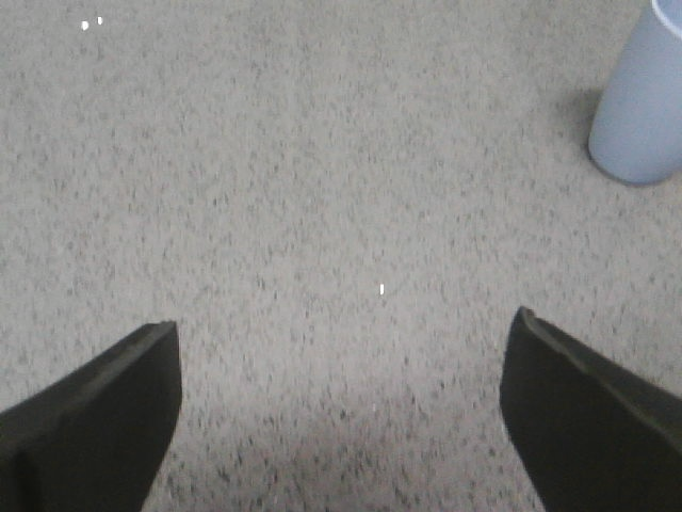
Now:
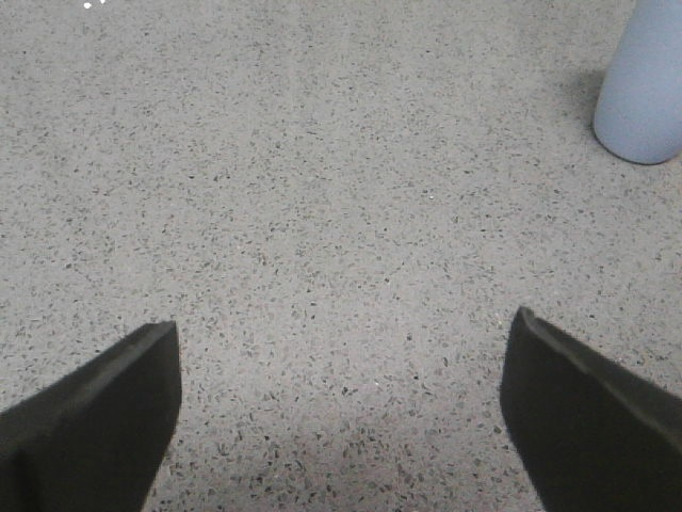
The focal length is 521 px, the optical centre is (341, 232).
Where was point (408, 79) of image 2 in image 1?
[405, 100]
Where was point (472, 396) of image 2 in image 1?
[469, 421]
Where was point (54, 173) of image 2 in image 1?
[54, 197]
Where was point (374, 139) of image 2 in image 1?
[372, 161]
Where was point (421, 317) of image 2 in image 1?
[418, 340]
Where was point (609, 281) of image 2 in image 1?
[602, 302]
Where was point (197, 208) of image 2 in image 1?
[196, 232]
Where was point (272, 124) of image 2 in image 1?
[270, 146]
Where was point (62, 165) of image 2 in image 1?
[62, 190]
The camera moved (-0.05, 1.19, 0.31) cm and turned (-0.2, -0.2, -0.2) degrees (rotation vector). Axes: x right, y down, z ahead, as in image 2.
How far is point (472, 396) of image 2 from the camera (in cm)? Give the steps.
Match in image 1: (469, 421)
Lens distortion: small
Corrected for the turn = (469, 421) rotated by (0.2, 0.2, 0.2) degrees = (470, 420)
Shift in y = 420 − 396 = 24 px
Pixels from centre = 420 − 232 = 188 px
Depth = (focal length × move down − pixels from centre × move ahead) / shift = (521 × 1.19 − 188 × 0.31) / 24 = (619.99 − 58.28) / 24 = 561.71 / 24 = 23.4 cm
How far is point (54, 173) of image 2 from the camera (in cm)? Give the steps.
Match in image 1: (54, 197)
Lens distortion: small
Corrected for the turn = (54, 197) rotated by (0.2, 0.2, 0.2) degrees = (56, 194)
Shift in y = 194 − 173 = 21 px
Pixels from centre = 194 − 232 = -38 px
Depth = (focal length × move down − pixels from centre × move ahead) / shift = (521 × 1.19 − (-38) × 0.31) / 21 = (619.99 − (-11.78)) / 21 = 631.77 / 21 = 30.1 cm
